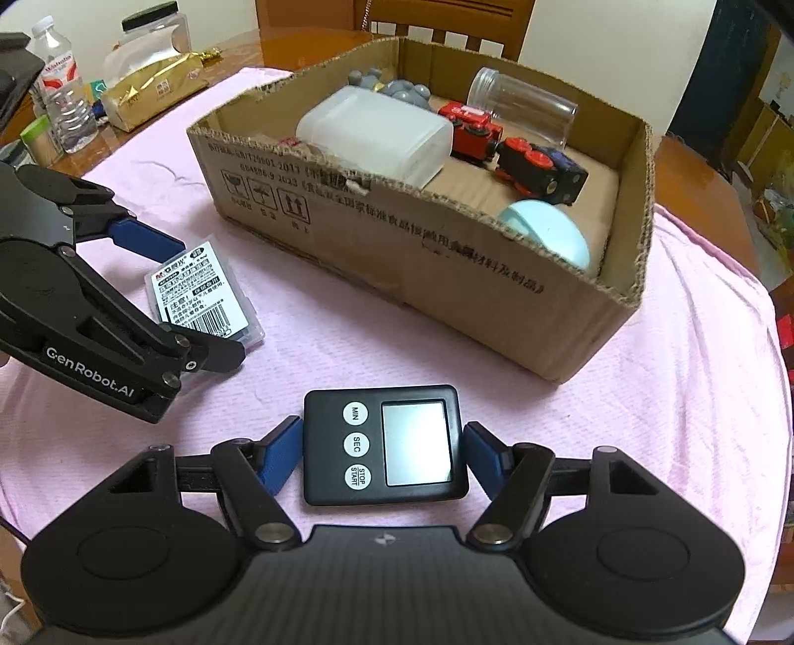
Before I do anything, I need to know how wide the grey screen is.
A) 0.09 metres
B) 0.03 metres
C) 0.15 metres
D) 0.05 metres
B
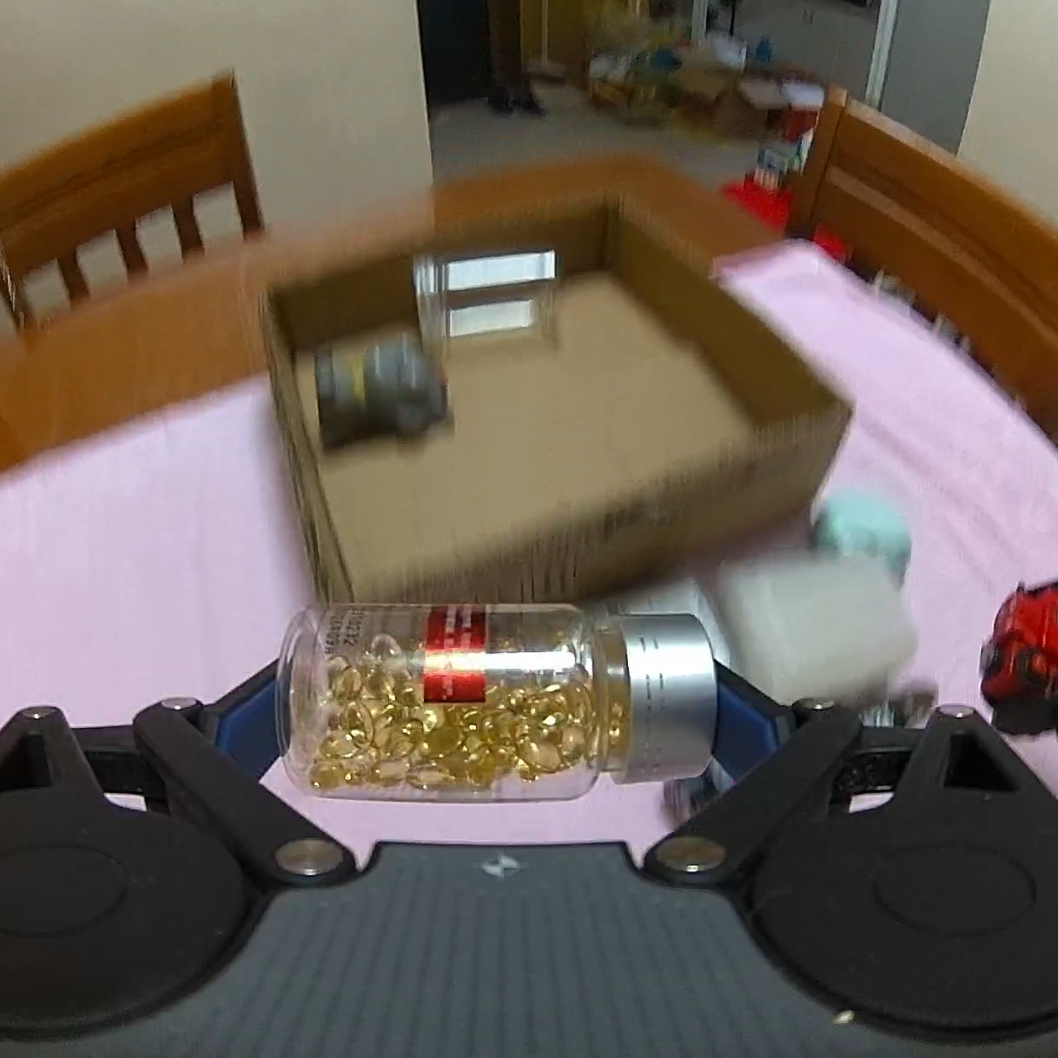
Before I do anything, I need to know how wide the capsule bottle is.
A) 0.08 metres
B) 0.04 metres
B
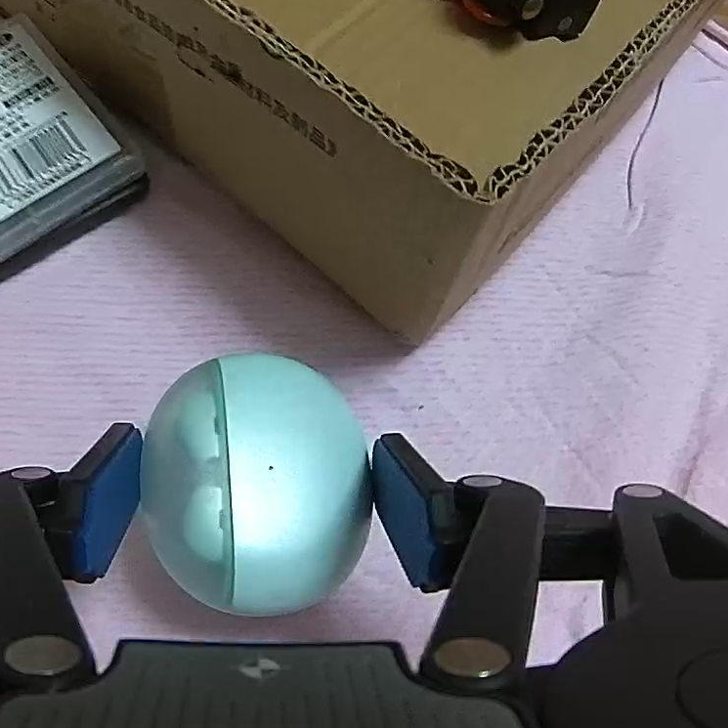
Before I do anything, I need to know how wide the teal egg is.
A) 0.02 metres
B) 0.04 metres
B
